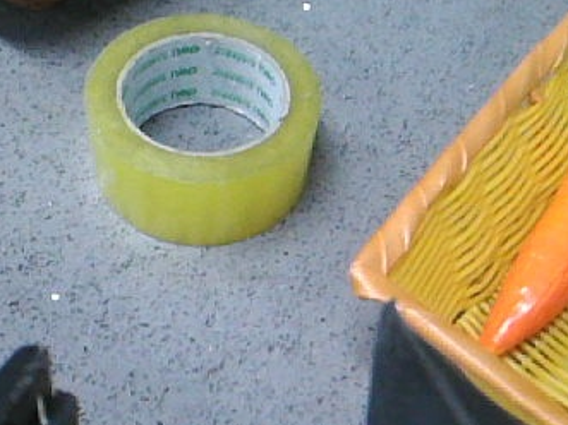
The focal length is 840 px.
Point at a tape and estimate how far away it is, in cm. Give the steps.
Position in the image: (184, 197)
Edges: (90, 129), (314, 129)
Span in pixels = 314 - 90 = 224 px
Physical span ≈ 10.2 cm
Distance = focal length · physical span / span in pixels = 840 · 10.2 / 224 = 38.2 cm
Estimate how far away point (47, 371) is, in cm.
10.4
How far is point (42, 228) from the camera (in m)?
0.401
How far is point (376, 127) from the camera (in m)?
0.450
